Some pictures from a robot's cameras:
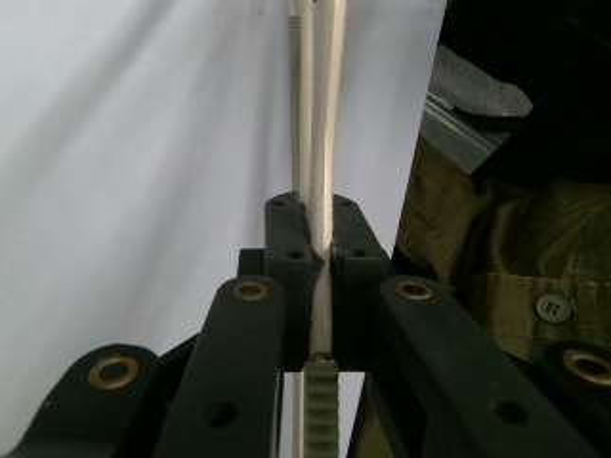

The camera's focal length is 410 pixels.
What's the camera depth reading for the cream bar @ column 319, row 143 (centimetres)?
9.0
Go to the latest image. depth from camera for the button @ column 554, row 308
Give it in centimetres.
24.2
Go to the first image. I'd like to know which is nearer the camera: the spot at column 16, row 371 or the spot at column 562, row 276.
spot at column 16, row 371
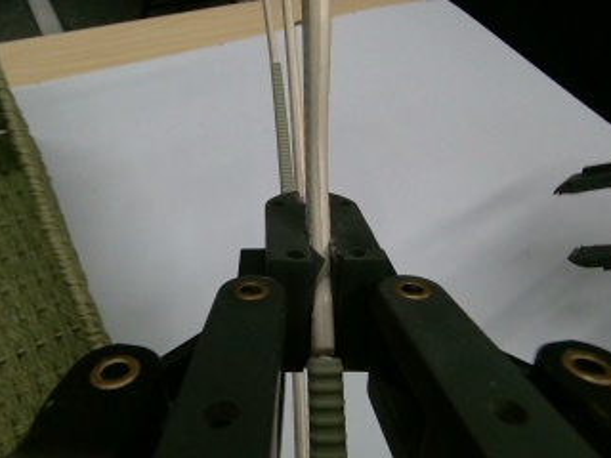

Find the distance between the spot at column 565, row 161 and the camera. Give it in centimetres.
49.8
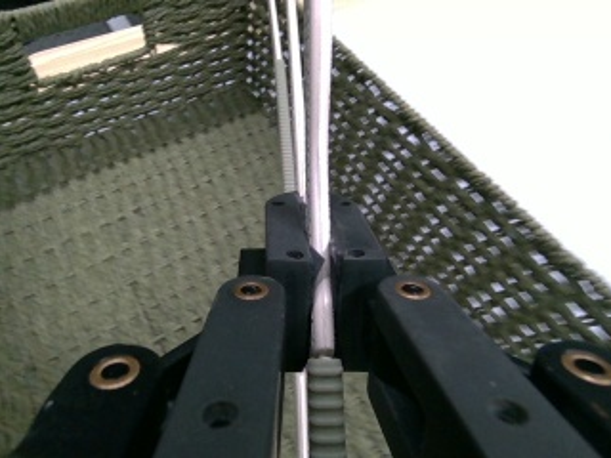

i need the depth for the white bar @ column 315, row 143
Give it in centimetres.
9.1
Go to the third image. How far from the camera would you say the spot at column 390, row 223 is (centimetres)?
29.6
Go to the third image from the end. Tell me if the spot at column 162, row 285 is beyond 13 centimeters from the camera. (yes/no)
yes
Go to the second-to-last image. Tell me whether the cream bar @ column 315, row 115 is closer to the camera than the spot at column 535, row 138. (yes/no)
yes
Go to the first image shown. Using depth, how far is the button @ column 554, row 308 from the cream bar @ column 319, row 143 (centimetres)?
21.4
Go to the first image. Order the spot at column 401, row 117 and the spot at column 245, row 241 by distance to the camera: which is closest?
spot at column 245, row 241
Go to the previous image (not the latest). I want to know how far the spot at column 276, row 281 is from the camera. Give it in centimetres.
8.0
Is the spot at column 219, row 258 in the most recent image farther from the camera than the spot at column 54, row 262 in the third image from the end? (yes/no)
yes
